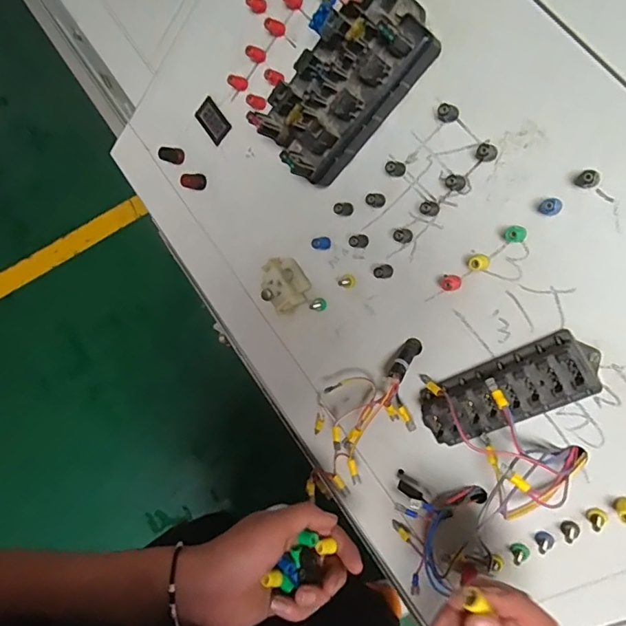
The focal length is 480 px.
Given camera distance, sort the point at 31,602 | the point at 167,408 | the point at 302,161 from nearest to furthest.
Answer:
the point at 31,602 → the point at 302,161 → the point at 167,408

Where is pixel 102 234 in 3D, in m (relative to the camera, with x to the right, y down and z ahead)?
(-0.738, -0.276, 1.684)

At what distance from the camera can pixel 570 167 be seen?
1.163 feet

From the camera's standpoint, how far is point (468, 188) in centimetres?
39.8

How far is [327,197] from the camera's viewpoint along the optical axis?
18.38 inches

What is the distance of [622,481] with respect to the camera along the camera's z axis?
1.205 feet

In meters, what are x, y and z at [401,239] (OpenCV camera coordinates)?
(0.078, -0.064, 0.422)

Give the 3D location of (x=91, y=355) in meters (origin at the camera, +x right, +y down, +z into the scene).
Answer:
(-0.726, 0.141, 1.576)

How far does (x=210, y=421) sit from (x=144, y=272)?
548 millimetres

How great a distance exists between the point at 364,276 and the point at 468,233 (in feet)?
0.340

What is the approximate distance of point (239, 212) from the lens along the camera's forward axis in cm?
53.2

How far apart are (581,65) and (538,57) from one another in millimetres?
30

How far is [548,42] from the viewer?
34.8 centimetres

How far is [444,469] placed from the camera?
456mm

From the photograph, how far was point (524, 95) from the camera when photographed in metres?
0.364

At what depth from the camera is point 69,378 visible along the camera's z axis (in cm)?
155.8

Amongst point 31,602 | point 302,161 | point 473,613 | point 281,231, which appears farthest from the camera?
point 281,231

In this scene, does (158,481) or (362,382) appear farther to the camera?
(158,481)

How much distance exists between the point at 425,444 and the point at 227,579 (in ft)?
0.711

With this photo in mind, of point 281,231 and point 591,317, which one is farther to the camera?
point 281,231

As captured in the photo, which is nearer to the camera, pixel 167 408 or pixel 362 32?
pixel 362 32

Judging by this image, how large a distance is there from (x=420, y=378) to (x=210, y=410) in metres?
1.259

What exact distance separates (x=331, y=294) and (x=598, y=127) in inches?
10.24
